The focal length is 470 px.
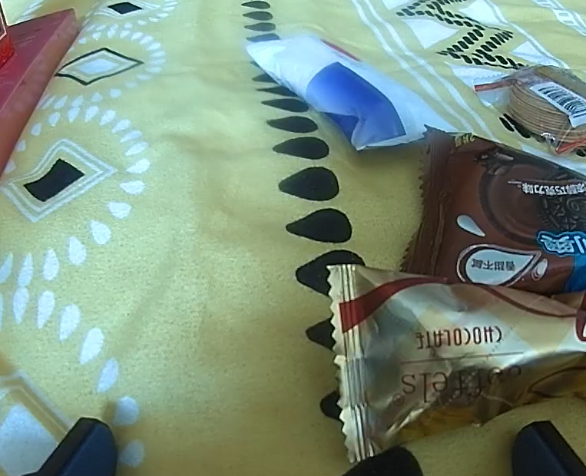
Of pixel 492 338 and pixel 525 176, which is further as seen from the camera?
pixel 525 176

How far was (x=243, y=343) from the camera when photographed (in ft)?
0.371

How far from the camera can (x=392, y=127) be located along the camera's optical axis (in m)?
0.154

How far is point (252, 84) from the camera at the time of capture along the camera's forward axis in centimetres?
20.4

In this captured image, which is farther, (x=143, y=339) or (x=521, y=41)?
(x=521, y=41)

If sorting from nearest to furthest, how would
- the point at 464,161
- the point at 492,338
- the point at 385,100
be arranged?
the point at 492,338
the point at 464,161
the point at 385,100

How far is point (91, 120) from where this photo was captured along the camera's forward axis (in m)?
0.188

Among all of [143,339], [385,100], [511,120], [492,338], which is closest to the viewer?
[492,338]

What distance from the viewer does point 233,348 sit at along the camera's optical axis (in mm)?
112

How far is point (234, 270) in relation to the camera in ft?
0.423

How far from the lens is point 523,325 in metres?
0.095

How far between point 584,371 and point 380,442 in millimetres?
52

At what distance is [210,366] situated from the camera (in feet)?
0.356

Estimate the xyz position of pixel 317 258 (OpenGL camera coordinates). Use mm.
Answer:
(7, -6, -131)

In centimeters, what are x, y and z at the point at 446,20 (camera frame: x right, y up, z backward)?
(9.9, 14.6, -27.7)

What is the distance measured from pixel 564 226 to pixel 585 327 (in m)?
0.032

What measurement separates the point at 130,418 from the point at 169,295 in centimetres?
3.6

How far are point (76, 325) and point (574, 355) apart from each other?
0.126 meters

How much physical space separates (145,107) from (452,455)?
0.176 m

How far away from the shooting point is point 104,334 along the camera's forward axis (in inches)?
4.51

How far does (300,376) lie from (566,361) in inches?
2.47

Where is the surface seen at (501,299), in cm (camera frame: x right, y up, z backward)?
(4.8, -1.3, -10.0)

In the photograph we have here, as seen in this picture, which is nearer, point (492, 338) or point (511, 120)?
point (492, 338)
